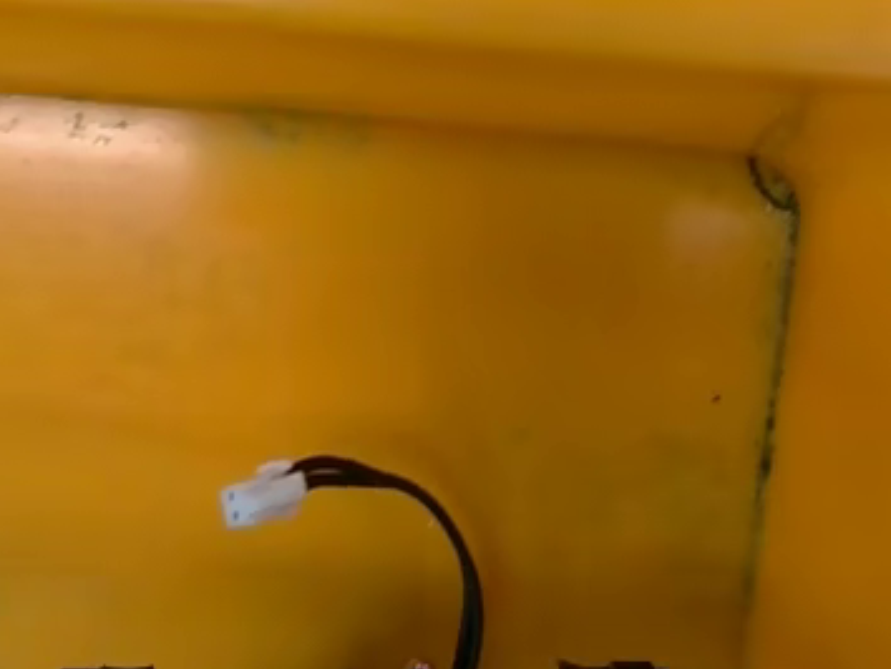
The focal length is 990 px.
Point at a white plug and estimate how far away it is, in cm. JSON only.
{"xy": [275, 491], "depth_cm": 14.7}
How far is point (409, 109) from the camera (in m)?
0.134
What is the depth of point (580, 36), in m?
0.081
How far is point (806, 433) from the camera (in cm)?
14.5
